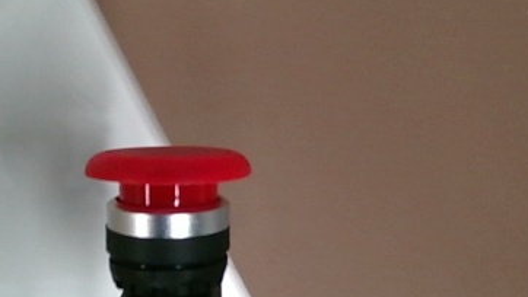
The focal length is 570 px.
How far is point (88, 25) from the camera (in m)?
0.27
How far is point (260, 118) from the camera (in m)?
0.43
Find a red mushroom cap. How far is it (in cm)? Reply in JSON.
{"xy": [168, 168], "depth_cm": 12.7}
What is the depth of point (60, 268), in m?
0.26
